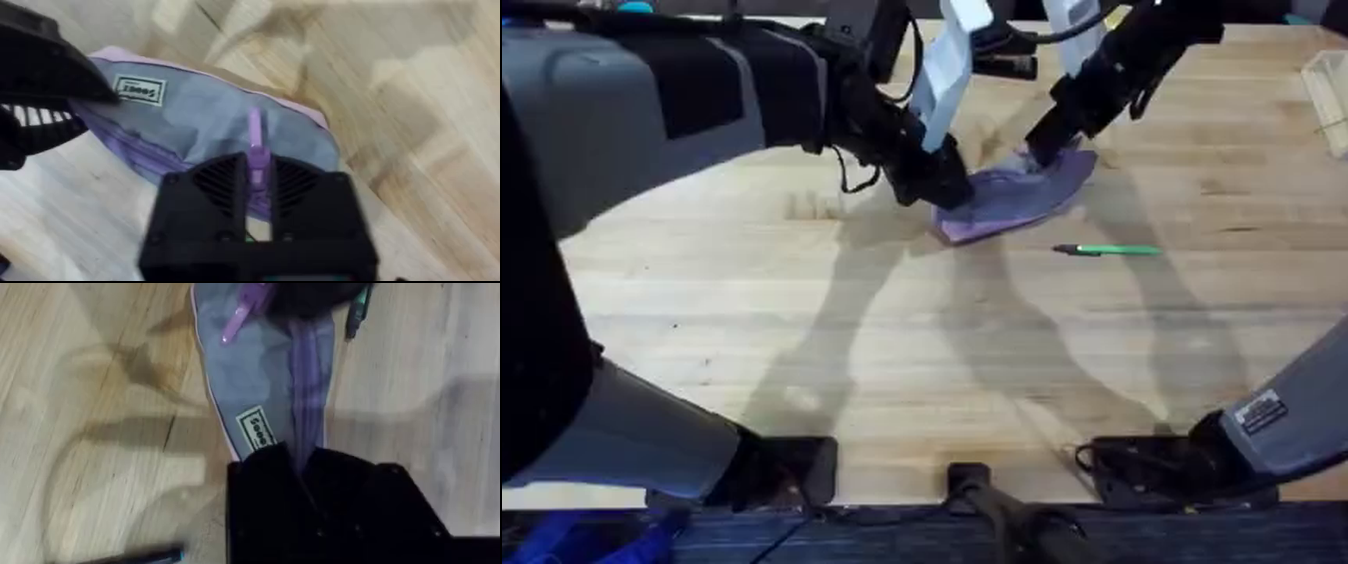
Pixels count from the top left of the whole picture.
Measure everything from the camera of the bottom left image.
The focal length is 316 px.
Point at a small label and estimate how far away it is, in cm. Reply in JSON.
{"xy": [258, 428], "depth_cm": 19.9}
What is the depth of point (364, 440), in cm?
28.0
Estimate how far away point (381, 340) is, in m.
0.296
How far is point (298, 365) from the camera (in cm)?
18.5
